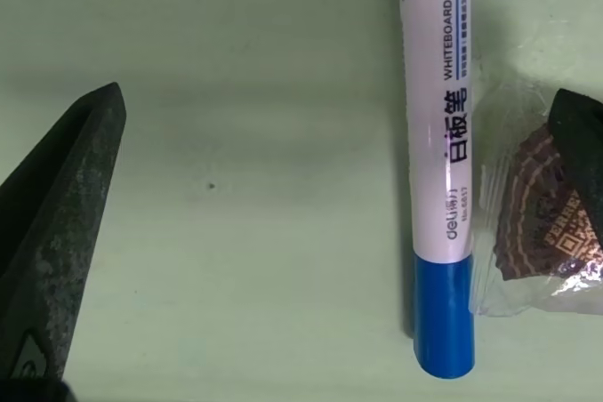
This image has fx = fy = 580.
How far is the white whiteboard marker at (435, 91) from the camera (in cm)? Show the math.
Real span ≈ 1.5 cm
Opposite edges: (406, 92), (472, 91)
Apparent span = sqrt((472 - 406)^2 + (92 - 91)^2) = 66 px
Distance = focal length * real span / apparent span = 580 * 1.5 / 66 = 13.2 cm
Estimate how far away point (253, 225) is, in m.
0.165
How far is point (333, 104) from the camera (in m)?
0.153
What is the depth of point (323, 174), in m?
0.159
